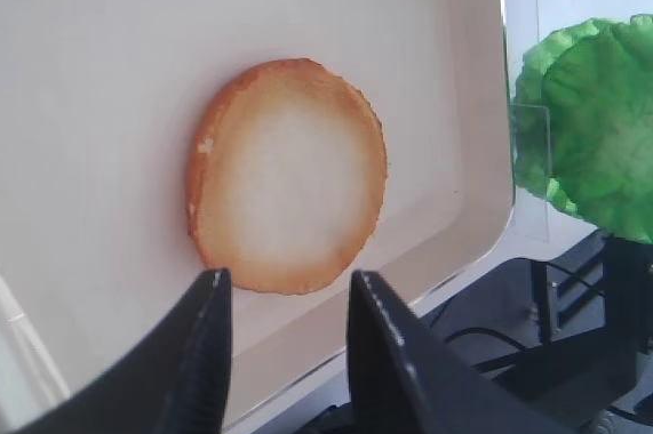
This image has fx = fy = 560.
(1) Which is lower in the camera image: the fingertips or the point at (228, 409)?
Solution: the point at (228, 409)
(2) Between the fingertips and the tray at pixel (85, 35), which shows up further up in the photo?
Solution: the tray at pixel (85, 35)
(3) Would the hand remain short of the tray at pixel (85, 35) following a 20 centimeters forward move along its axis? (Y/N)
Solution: N
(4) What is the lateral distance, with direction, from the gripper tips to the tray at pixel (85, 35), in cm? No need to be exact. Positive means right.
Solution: -7
